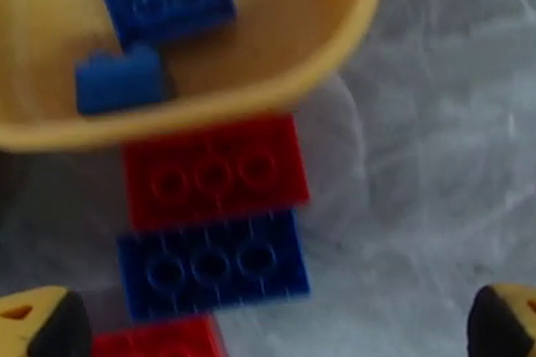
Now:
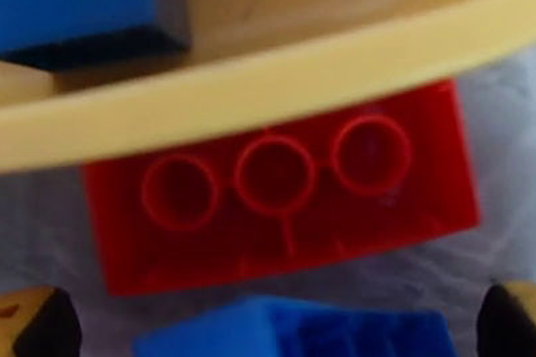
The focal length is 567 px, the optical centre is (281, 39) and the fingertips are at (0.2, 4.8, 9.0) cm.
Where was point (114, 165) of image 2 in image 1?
[137, 166]
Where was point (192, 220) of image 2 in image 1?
[173, 195]
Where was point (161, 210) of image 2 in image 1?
[159, 191]
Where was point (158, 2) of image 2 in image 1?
[162, 91]
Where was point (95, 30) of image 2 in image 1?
[134, 104]
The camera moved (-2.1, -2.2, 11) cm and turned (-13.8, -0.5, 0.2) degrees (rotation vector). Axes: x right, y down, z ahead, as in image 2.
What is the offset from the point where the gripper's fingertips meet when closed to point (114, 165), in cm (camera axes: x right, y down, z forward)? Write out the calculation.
In image 1: (137, 166)
Lens distortion: small
With the camera's turn undone = (137, 166) rotated by (13.8, 0.5, -0.2) degrees = (146, 28)
Shift in y = 28 - 165 = -137 px
Pixels from centre = 28 - 39 = -11 px
Depth = (focal length * move down - pixels from centre * move ahead) / shift = (567 * (-2.2) - (-11) * 11) / (-137) = (-1247.4 - (-121)) / (-137) = -1126.4 / (-137) = 8.2 cm
Right of the camera ~ -2.6 cm
Down from the camera ~ 1.9 cm
Offset = (right, down, depth) - fingertips = (-2.6, 1.9, 8.2) - (0.2, 4.8, 9.0) = (-2.8, -2.9, -0.8) cm
Between the fingers? no
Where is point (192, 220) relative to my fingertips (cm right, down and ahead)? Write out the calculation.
In image 1: (173, 195)
Lens distortion: small
With the camera's turn undone = (173, 195) rotated by (13.8, 0.5, -0.2) degrees = (182, 55)
Shift in y = 55 - 220 = -165 px
Pixels from centre = 55 - 39 = 16 px
Depth = (focal length * move down - pixels from centre * move ahead) / shift = (567 * (-2.2) - 16 * 11) / (-165) = (-1247.4 - 176) / (-165) = -1423.4 / (-165) = 8.6 cm
Right of the camera = (x - centre x) * depth / focal length = (192 - 281) * 8.6 / 567 = -1.3 cm
Down from the camera = (y - centre y) * depth / focal length = (220 - 39) * 8.6 / 567 = 2.7 cm
Offset = (right, down, depth) - fingertips = (-1.3, 2.7, 8.6) - (0.2, 4.8, 9.0) = (-1.5, -2.1, -0.4) cm
Between the fingers? no
